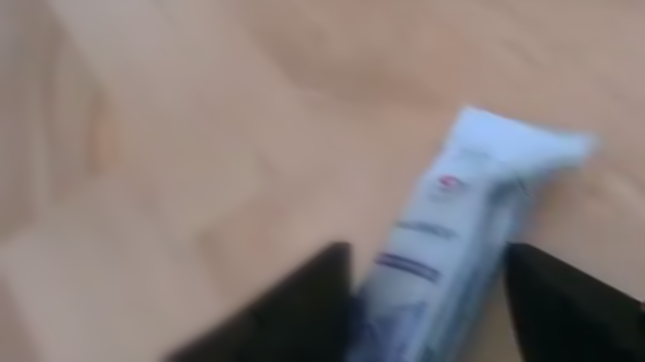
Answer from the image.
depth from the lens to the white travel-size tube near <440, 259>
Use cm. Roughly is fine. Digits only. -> 10
